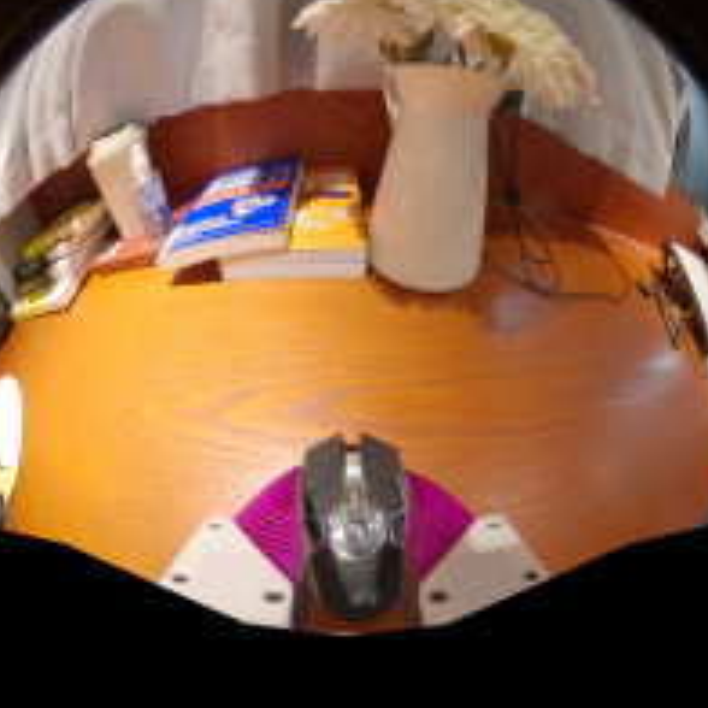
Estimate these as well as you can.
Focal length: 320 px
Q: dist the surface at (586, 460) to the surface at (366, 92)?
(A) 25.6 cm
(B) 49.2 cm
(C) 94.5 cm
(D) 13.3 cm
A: (B) 49.2 cm
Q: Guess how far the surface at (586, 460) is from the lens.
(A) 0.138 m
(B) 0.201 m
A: (B) 0.201 m
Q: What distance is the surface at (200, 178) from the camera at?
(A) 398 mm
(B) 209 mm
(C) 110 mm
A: (A) 398 mm
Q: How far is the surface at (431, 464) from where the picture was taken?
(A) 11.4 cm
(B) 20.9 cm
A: (B) 20.9 cm
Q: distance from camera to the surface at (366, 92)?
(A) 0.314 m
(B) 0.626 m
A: (A) 0.314 m
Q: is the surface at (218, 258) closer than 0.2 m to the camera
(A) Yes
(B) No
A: (B) No
